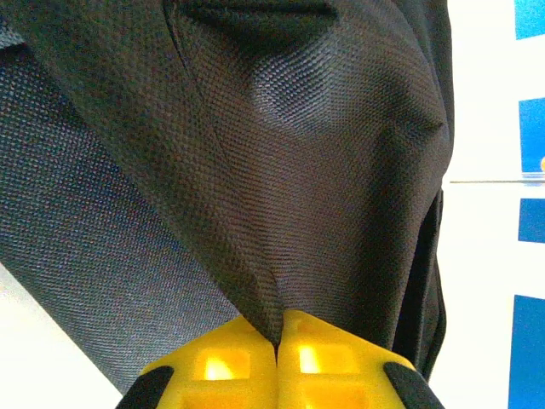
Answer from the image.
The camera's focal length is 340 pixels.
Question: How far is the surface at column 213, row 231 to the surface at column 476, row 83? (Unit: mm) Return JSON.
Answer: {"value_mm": 570}

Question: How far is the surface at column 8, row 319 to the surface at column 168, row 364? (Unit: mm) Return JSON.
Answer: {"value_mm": 102}

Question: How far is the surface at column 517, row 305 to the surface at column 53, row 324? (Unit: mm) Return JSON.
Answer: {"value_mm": 787}

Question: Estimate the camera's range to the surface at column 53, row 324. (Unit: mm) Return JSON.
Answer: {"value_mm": 137}

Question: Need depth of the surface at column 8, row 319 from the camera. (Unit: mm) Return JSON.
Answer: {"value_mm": 126}

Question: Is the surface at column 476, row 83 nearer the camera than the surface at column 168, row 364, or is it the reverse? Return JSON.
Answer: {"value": "surface at column 168, row 364"}

